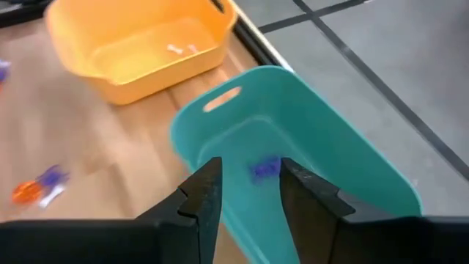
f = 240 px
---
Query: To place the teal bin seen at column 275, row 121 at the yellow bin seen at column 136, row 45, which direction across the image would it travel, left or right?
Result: Left.
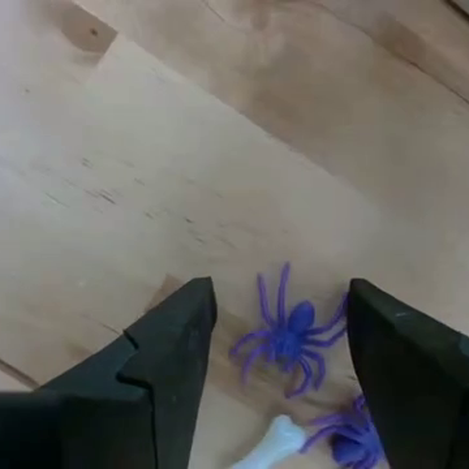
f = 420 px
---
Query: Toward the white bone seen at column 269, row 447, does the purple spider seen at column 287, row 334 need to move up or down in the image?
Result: Down.
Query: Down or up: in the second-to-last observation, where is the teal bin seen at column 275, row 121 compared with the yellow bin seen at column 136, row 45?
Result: Down.
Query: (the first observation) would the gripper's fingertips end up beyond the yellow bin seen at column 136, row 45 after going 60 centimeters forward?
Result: Yes.
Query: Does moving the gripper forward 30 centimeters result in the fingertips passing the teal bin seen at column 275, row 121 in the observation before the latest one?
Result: Yes.
